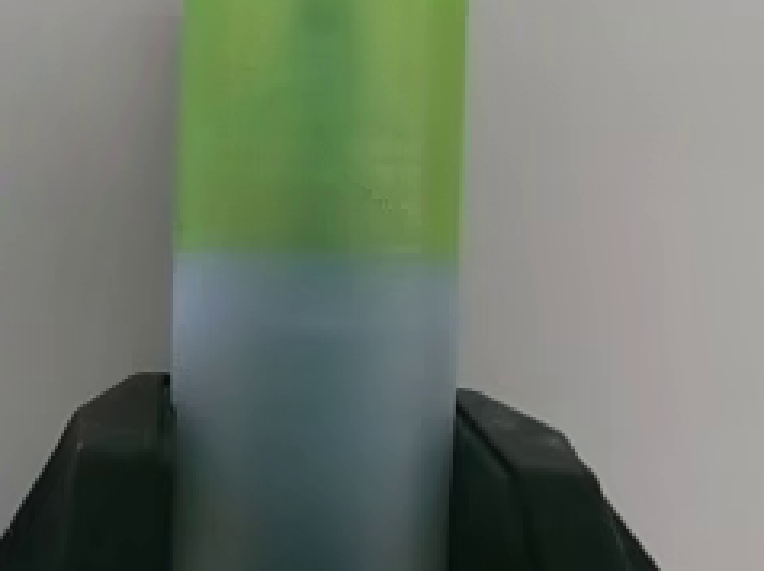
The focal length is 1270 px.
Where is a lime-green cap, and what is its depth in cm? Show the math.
Location: (316, 56)
Endpoints: (180, 56), (462, 69)
Apparent span = √((462 − 180)² + (69 − 56)²) = 282 px
Physical span ≈ 2.4 cm
Distance from the camera = focal length × physical span ÷ apparent span = 1270 × 2.4 ÷ 282 = 10.8 cm
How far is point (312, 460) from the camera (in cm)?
10.8
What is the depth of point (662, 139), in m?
0.143
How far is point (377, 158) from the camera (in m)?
0.107
